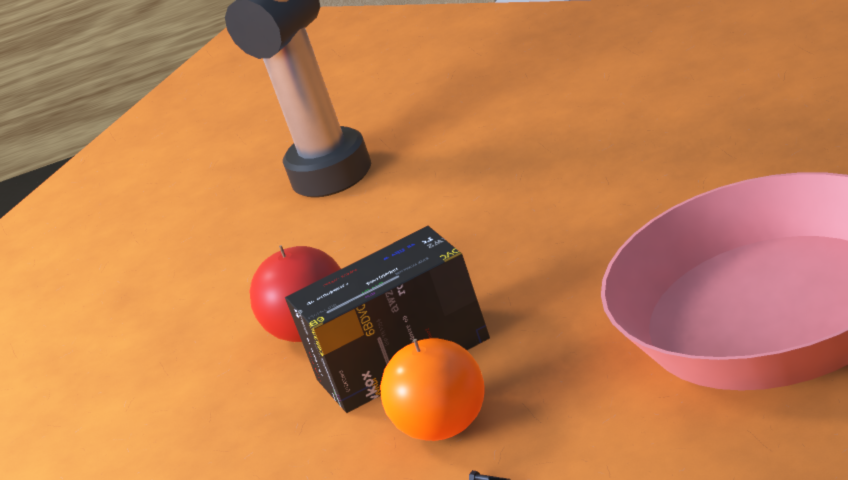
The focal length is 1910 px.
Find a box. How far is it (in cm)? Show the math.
Position in the image: (385, 313)
Edges: (308, 358), (469, 278)
Size in the image = sqrt((469 - 308)**2 + (358 - 278)**2) = 180 px
True size ~ 14.0 cm
Distance = focal length * true size / size in the image = 1910 * 14.0 / 180 = 148.6 cm
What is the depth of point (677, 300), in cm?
145.2
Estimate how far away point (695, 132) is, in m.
1.68
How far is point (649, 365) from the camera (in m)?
1.40
